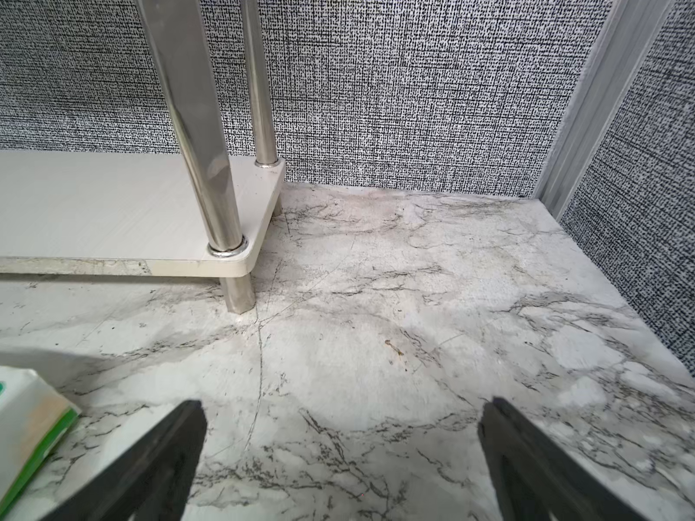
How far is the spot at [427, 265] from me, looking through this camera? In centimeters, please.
32.5 cm

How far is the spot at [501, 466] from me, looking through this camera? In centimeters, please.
9.5 cm

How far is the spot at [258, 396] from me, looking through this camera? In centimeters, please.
21.1 cm

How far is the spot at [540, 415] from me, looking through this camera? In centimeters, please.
20.8 cm

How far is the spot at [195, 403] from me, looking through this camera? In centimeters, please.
9.3 cm

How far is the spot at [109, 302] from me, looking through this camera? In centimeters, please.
27.0 cm

